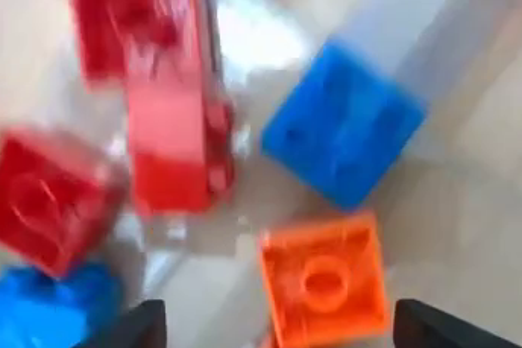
What's the grasp width for the blue block at 349,119? (Unit: cm) Reply in plain English. Maybe 3.1cm.
I'm about to grab the red-orange square block at 322,265. How wide is it? (Unit: cm) Reply in plain English. 3.0cm or so.
What's the camera depth reading for the red-orange square block at 322,265? (Unit: cm) Reply in plain English. The red-orange square block at 322,265 sits about 13.2cm away.
If you measured straight from the red-orange square block at 322,265 to the blue block at 349,119 with a ruler, what would you get? (Unit: cm) Reply in plain English. Just about 3.9cm.
